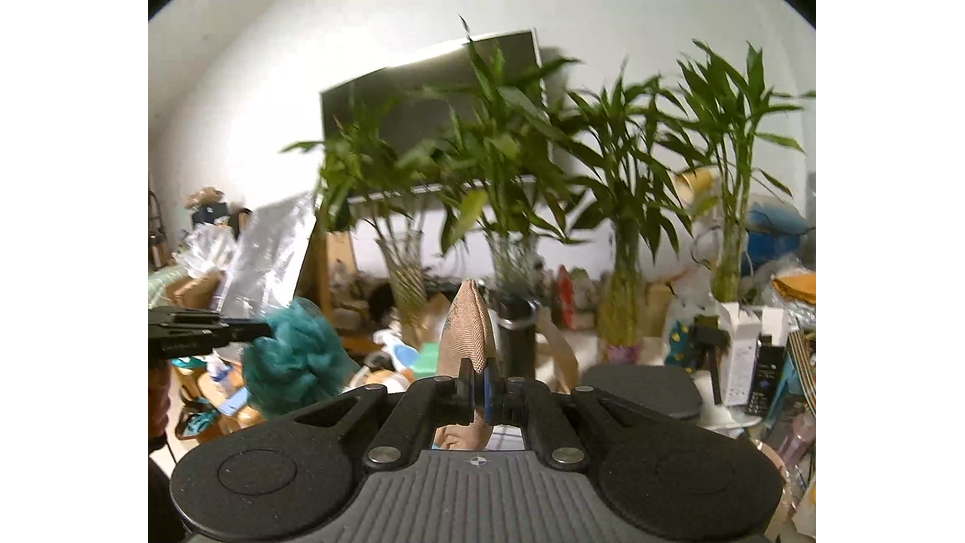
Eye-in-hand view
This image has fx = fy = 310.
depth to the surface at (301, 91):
1.114 meters.
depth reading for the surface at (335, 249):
1.410 meters.
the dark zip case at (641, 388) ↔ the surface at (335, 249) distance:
1.409 meters.
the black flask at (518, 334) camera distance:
0.474 meters.
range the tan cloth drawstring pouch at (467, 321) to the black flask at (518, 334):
0.337 meters.
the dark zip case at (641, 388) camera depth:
0.446 meters.
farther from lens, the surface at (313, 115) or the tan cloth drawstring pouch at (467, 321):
The surface at (313, 115).
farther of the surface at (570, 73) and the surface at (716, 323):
The surface at (570, 73).
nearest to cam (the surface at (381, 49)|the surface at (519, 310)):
The surface at (519, 310).
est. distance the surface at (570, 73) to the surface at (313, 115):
1.120 meters.
